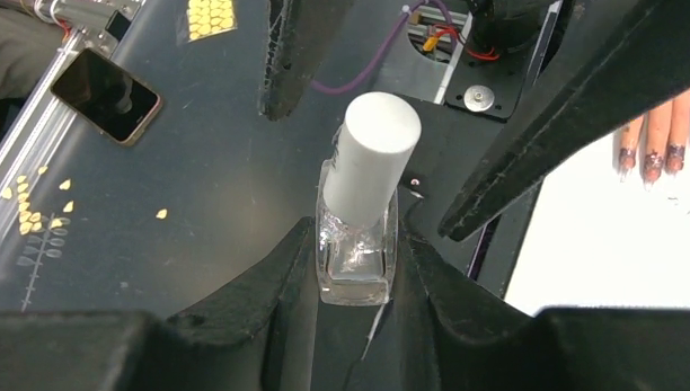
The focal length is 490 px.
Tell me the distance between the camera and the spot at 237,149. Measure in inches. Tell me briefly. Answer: Around 21.3 inches.
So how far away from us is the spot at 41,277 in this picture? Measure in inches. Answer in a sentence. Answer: Its depth is about 21.9 inches.
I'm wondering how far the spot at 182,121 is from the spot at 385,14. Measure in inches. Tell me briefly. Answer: Estimated: 10.4 inches.
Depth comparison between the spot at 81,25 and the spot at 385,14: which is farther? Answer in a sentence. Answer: The spot at 81,25 is farther.
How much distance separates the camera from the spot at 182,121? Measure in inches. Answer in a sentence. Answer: The spot at 182,121 sits about 22.4 inches away.
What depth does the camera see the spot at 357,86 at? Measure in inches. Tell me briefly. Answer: Looks like 20.8 inches.
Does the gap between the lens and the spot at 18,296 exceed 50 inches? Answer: No
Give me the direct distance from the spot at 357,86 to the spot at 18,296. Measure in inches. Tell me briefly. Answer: Close to 17.4 inches.
